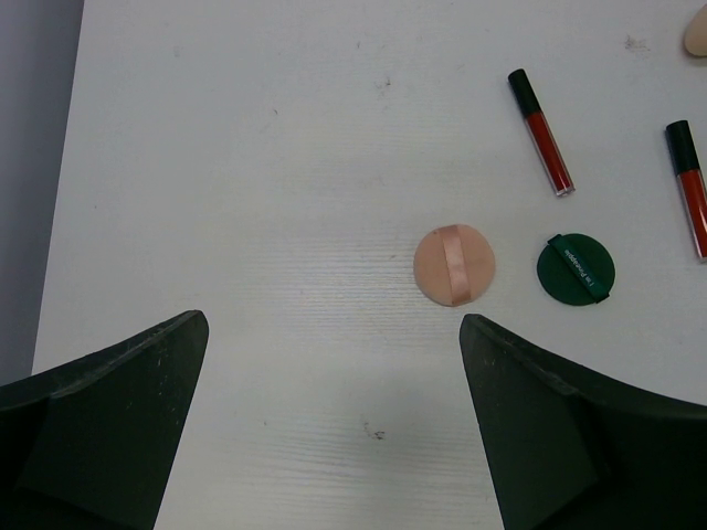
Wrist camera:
(1) I need to know which of the spot at x=539, y=467 and the round peach puff located at x=455, y=266 is farther from the camera.
Solution: round peach puff located at x=455, y=266
(2) Tell me if the spot at x=541, y=269 is farther away than the spot at x=164, y=124.
Solution: No.
(3) Measured from the camera, is the spot at x=645, y=250 farther than the spot at x=514, y=480?
Solution: Yes.
(4) I'd like to know the distance between the round peach puff located at x=455, y=266 and the spot at x=164, y=124. Report lengths in cm. Number only.
Solution: 27.3
